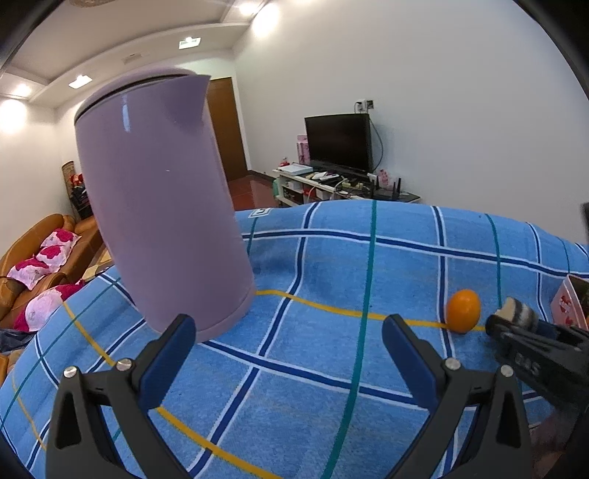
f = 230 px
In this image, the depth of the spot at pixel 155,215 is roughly 13.3 centimetres.
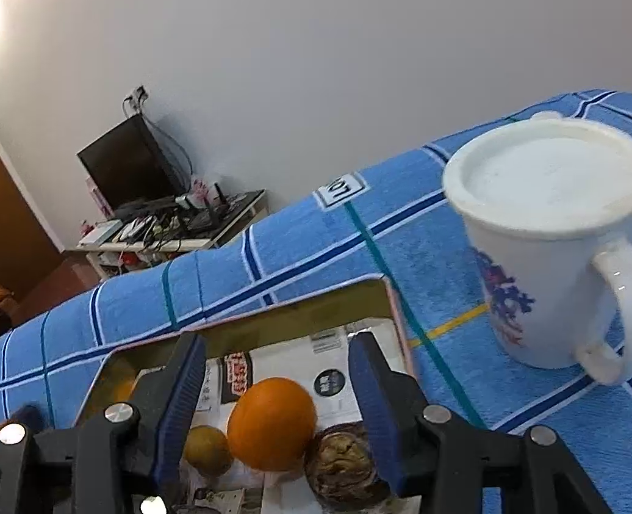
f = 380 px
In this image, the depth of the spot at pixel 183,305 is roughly 26.3 centimetres.
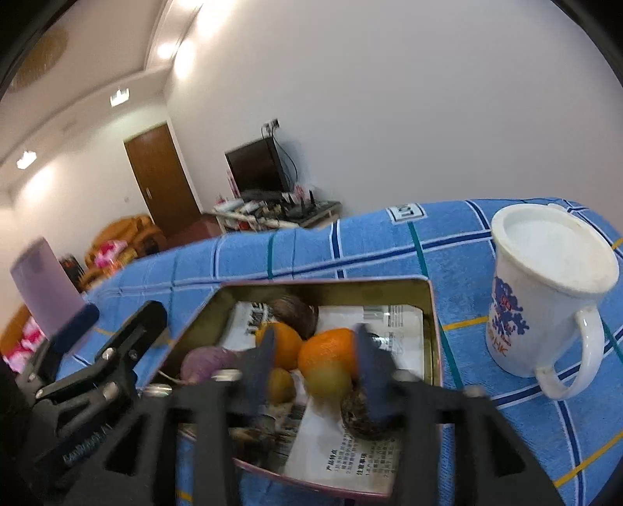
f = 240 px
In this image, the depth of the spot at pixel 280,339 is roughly 16.9 centimetres.
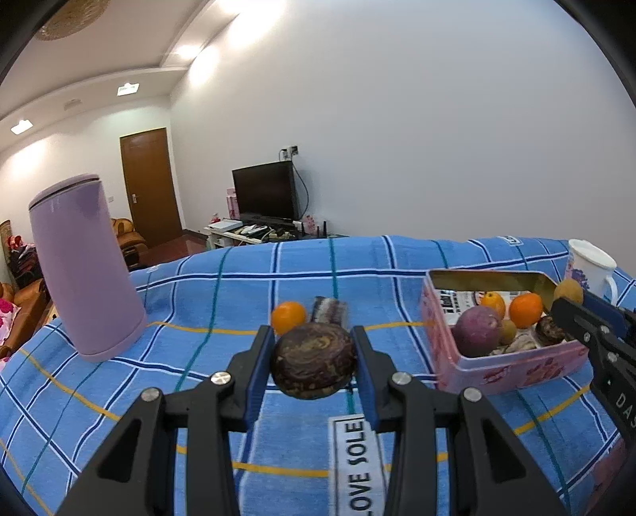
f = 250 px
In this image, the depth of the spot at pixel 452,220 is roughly 110.5 centimetres.
